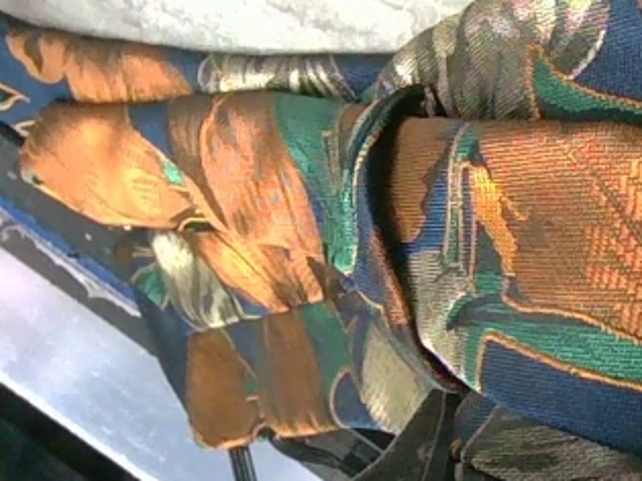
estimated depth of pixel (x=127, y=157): 22.1 centimetres.
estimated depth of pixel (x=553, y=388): 10.7 centimetres.
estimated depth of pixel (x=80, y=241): 35.5 centimetres.
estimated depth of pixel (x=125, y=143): 21.9 centimetres.
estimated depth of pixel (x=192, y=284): 25.9 centimetres.
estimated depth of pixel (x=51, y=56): 23.7 centimetres.
